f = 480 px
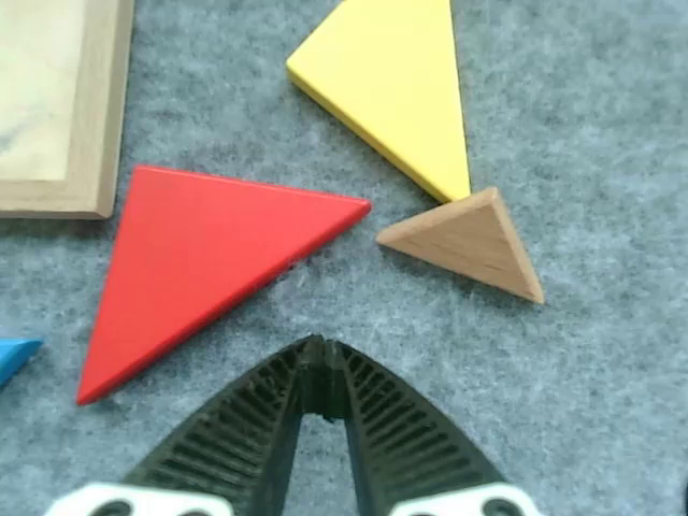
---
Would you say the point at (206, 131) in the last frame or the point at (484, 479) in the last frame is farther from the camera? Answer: The point at (206, 131) in the last frame.
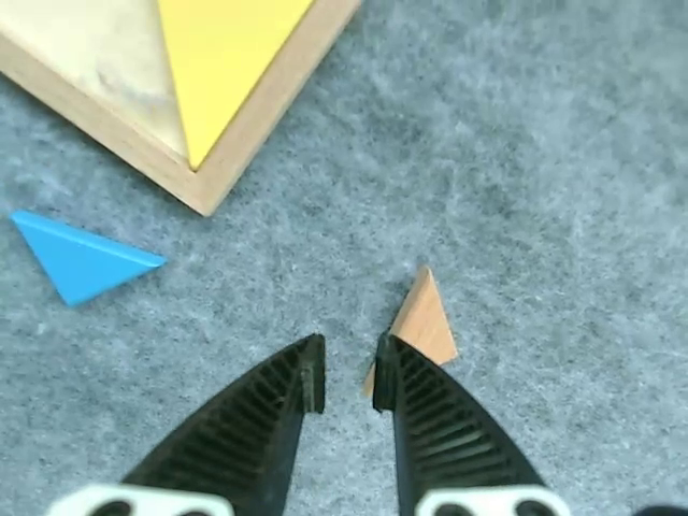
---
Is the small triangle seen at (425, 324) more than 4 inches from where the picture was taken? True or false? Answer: True.
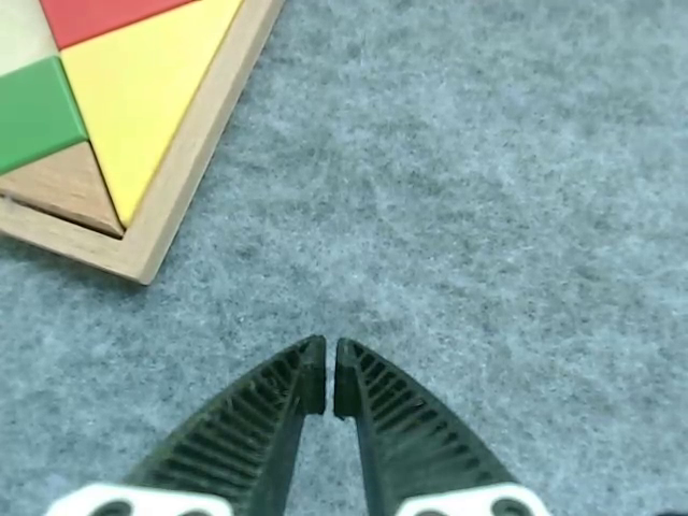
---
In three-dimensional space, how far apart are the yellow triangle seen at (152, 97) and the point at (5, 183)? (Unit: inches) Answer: 2.0 inches.
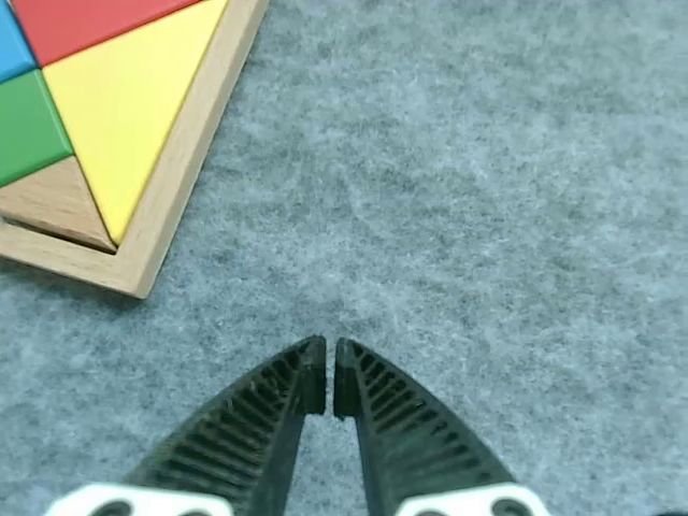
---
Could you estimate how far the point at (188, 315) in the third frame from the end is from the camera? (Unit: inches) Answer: 6.6 inches.
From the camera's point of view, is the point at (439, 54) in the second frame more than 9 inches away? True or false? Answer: False.
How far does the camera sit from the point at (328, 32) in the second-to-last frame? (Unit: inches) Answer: 6.8 inches.
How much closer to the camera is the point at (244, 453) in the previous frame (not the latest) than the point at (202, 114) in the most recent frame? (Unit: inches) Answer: 2.7 inches.
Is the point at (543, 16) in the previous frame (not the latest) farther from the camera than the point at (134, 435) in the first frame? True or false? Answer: True.
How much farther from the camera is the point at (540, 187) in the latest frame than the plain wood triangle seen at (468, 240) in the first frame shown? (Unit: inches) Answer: 1.2 inches.
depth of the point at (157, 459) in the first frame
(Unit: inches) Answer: 3.2 inches.
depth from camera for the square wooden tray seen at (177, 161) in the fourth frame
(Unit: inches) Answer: 5.9 inches.
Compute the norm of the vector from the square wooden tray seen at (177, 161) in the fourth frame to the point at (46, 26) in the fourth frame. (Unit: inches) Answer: 2.7 inches.
